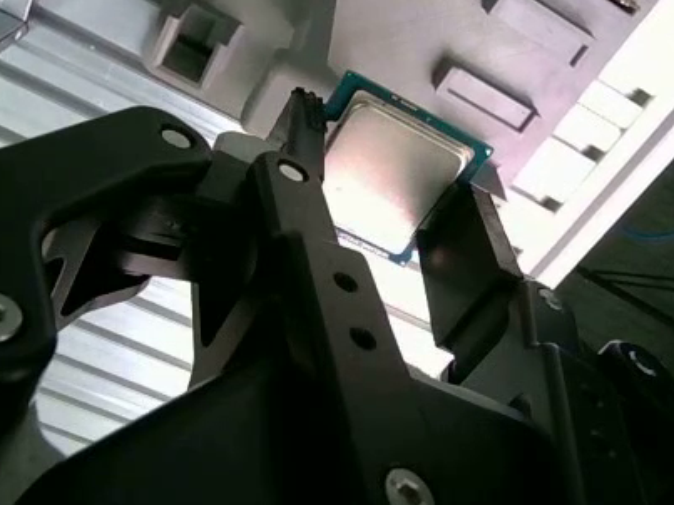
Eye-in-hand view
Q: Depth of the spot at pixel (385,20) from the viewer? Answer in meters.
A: It's 0.335 m away.
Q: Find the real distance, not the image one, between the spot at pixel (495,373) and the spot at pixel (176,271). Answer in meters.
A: Approximately 0.058 m.
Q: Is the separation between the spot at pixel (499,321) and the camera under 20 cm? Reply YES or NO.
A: YES
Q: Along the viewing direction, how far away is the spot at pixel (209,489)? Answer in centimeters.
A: 6.6 cm, roughly.
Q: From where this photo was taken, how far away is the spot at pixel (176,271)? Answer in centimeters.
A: Around 11.6 cm.
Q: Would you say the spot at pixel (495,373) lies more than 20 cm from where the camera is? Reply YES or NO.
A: NO
